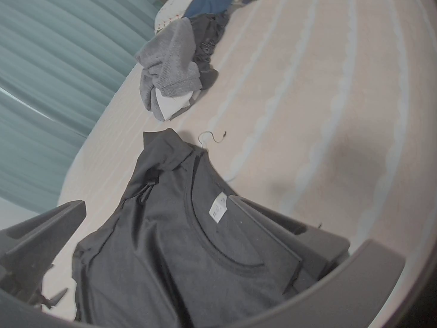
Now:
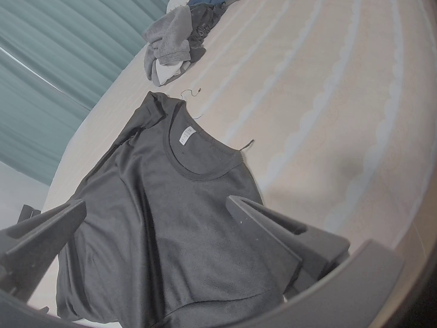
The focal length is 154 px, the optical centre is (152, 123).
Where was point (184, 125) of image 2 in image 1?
[212, 189]
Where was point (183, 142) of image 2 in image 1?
[216, 218]
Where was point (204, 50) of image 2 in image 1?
[217, 73]
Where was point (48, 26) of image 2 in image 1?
[33, 53]
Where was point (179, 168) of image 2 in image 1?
[215, 254]
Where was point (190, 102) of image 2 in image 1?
[214, 152]
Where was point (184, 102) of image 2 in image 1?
[205, 151]
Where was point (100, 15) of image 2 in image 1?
[86, 37]
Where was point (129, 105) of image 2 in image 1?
[129, 142]
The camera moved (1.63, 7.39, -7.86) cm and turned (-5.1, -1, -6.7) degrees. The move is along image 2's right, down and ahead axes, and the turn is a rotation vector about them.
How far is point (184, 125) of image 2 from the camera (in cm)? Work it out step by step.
Match in image 1: (212, 189)
Lens distortion: too large to triangulate
Estimated depth ≈ 26.7 cm
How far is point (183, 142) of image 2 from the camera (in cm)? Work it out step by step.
Match in image 1: (216, 218)
Lens distortion: too large to triangulate
Estimated depth ≈ 24.4 cm
